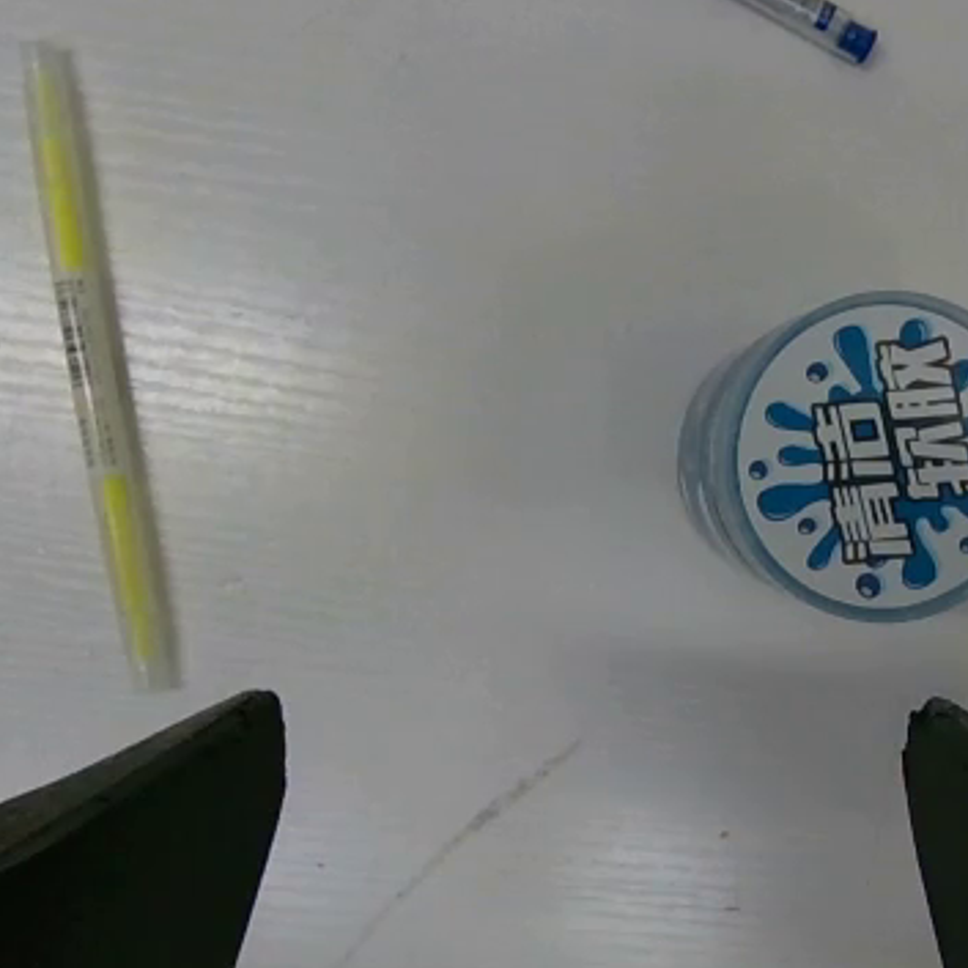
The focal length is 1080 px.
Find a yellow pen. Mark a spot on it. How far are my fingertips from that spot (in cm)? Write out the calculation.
Where the fingertips would meet: at (590, 721), depth ≈ 14.9 cm
Yellow pen: at (56, 138), depth ≈ 24.6 cm
Ahead = object depth - fingertip depth = 24.6 - 14.9 = 9.7 cm
Right of the fingertips ≈ -12.8 cm
Down from the fingertips ≈ -12.2 cm
Distance = √(ahead² + right² + down²) = √(9.7² + (-12.8)² + (-12.2)²) = 20.2 cm
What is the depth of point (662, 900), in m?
0.283
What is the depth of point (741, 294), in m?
0.266
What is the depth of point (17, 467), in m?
0.256
